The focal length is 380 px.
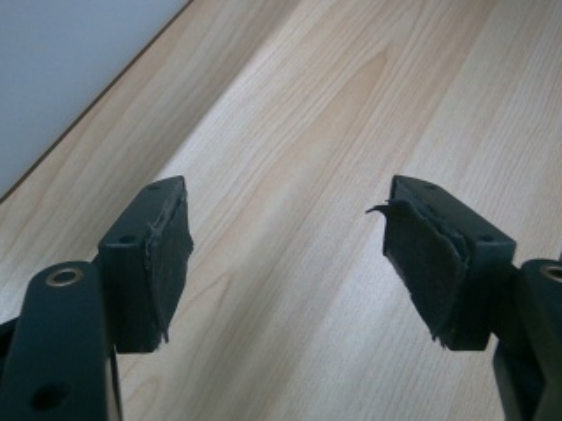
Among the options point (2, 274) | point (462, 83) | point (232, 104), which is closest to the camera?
point (2, 274)

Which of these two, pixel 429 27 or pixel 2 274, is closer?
pixel 2 274

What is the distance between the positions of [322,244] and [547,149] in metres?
0.133

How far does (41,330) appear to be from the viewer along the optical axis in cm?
5.8

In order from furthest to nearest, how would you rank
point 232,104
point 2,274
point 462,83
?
point 462,83, point 232,104, point 2,274

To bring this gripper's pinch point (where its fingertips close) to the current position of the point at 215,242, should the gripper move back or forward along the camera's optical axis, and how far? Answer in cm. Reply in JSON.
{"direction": "forward", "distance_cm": 4.7}

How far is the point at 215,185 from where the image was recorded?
16.8 cm

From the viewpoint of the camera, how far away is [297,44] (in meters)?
0.199

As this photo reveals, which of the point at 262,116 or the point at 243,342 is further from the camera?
the point at 262,116

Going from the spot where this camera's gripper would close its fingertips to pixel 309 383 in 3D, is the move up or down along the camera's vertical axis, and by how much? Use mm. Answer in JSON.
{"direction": "down", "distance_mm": 60}

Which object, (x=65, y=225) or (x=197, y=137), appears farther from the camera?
(x=197, y=137)

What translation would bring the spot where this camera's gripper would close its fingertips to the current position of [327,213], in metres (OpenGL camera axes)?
(0.017, 0.006, -0.059)

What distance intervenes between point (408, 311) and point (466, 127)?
101mm

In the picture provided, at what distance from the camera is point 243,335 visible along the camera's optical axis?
0.496 feet

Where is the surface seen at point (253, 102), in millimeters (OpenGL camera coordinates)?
(-13, 52, -184)

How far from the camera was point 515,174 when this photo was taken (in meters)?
0.195

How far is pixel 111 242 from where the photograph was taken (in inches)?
2.86

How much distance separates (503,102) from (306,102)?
0.108 metres

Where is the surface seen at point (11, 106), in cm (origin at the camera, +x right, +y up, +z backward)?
(-9.1, 3.5, -12.4)

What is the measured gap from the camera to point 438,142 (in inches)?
7.64

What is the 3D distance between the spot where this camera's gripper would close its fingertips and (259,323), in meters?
0.056

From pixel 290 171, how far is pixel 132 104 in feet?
0.262

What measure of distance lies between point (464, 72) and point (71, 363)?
0.226 metres

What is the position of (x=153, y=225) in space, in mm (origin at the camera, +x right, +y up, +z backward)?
(-27, -3, -80)

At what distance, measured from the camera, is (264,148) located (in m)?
0.178

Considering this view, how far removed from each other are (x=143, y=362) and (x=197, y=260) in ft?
0.144

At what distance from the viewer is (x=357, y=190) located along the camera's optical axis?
179 millimetres
